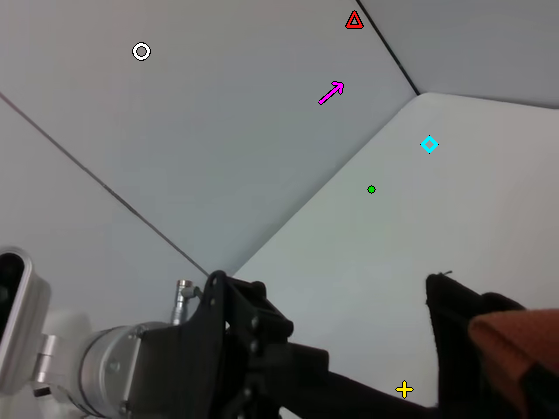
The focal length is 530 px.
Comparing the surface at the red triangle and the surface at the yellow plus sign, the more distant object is the surface at the red triangle.
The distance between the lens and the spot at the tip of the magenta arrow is 756 mm.
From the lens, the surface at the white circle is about 636 mm away.
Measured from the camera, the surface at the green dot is 696 mm away.
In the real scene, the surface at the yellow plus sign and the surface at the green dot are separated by 304 mm, point to point.
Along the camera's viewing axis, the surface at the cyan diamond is 683 mm out.
